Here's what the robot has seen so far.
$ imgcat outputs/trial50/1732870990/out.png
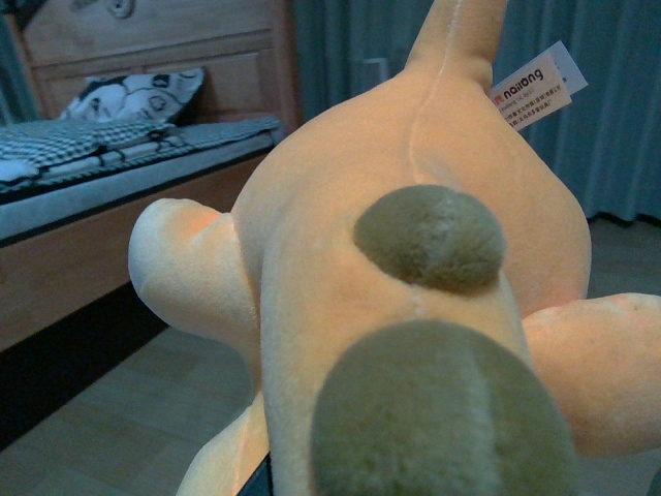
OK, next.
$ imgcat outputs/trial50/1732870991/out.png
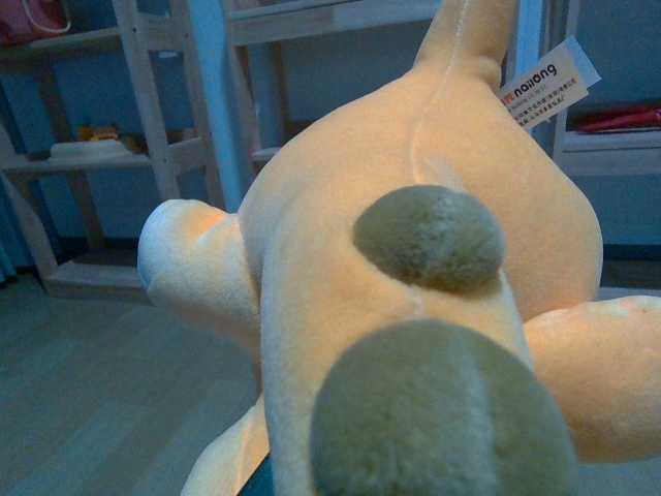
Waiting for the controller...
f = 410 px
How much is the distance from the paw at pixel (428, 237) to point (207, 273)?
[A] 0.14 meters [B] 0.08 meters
[B]
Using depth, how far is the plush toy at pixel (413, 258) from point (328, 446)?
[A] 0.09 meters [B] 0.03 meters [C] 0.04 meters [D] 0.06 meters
[B]
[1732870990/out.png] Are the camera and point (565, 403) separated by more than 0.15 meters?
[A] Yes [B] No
[B]
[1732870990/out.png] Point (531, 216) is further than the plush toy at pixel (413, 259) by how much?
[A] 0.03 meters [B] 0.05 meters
[B]
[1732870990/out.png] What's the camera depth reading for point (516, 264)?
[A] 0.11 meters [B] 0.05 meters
[A]
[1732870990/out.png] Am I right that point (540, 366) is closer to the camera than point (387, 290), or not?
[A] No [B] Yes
[A]
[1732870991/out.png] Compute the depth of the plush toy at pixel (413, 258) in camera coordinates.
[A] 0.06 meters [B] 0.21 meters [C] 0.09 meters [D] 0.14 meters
[A]
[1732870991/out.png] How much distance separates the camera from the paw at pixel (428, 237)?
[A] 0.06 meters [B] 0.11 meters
[A]
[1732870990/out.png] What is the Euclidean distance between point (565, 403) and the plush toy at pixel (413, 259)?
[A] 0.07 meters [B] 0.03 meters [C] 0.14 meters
[A]
